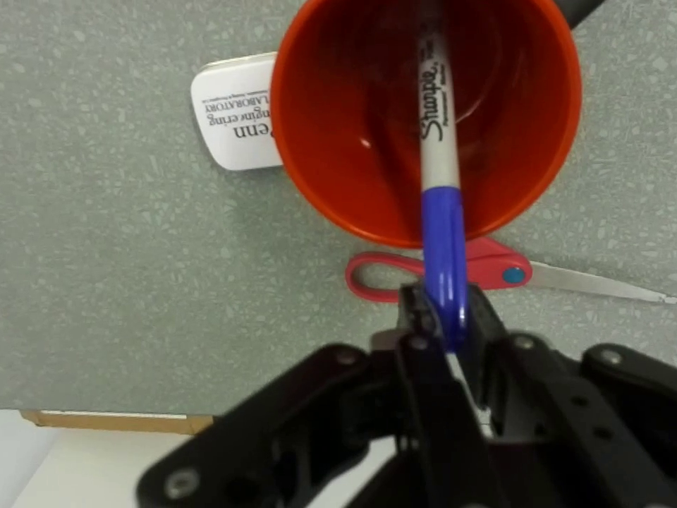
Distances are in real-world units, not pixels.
**Question:** How long would a straight line from the spot at pixel [40, 325] to the spot at pixel [307, 59] be? Answer in a sentence.
**Answer:** The straight-line distance between the spot at pixel [40, 325] and the spot at pixel [307, 59] is 30 centimeters.

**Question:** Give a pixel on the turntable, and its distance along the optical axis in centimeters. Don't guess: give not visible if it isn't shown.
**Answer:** not visible

**Question:** Range to the spot at pixel [107, 109]? Answer in a sentence.
**Answer:** The spot at pixel [107, 109] lies at roughly 26 centimeters from the camera.

**Question:** So how far away from us is the marker located at [440, 162] in this picture? Answer in a sentence. Don't guess: give not visible if it isn't shown.
**Answer:** Measured from the camera, the marker located at [440, 162] is 16 centimeters away.

